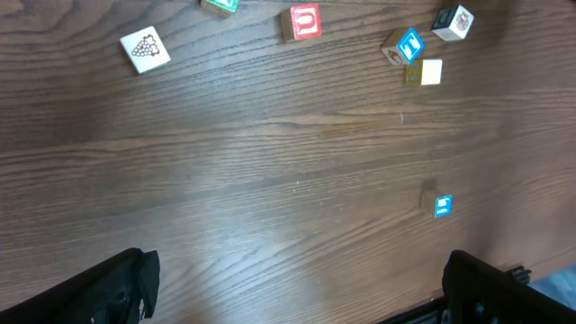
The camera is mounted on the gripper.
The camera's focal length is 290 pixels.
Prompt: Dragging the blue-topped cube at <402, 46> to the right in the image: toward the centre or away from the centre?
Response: Away from the centre

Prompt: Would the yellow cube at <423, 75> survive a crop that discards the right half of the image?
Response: No

